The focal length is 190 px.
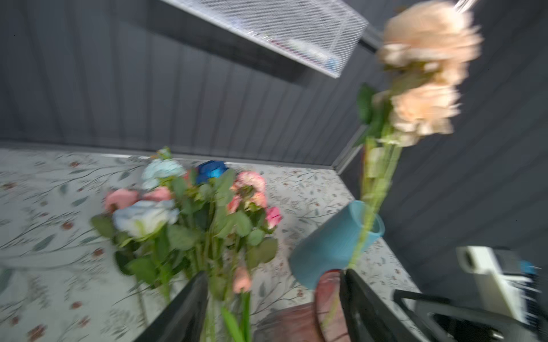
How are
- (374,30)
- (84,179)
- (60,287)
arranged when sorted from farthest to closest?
(374,30) → (84,179) → (60,287)

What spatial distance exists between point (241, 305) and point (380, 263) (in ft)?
1.463

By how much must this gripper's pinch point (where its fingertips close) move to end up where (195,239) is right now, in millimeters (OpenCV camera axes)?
(-138, 63, 241)

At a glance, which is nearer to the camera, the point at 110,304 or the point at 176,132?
the point at 110,304

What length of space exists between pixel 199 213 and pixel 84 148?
338mm

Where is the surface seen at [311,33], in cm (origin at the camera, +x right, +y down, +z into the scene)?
(7.7, -26.5, 39.4)

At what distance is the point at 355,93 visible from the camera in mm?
658

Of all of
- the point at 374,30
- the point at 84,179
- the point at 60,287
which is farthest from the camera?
the point at 374,30

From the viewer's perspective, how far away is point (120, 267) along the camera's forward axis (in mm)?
325

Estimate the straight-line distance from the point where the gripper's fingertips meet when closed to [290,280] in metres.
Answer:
0.397

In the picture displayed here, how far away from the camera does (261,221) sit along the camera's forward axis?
0.454 meters

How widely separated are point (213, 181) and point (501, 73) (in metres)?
0.763

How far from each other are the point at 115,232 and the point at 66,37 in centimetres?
34.0

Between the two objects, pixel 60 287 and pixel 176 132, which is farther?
pixel 176 132

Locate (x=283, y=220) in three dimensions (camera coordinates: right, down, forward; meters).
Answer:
(0.027, 0.135, 0.552)

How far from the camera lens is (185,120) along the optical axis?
1.700ft

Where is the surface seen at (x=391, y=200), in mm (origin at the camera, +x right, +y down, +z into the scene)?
(442, 106, 721)

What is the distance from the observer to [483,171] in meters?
0.517

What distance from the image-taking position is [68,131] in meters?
0.442

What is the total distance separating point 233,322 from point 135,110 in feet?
1.562

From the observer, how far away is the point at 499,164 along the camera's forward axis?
493mm

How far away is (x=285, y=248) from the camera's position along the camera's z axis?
19.48 inches

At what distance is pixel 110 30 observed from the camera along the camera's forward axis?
35.3cm

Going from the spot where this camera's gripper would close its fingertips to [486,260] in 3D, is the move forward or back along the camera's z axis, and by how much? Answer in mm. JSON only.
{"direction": "forward", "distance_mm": 141}

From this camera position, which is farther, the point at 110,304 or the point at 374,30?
the point at 374,30

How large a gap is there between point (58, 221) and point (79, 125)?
0.720 ft

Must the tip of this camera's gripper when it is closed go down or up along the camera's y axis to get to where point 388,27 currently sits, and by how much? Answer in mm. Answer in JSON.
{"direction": "up", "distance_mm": 134}
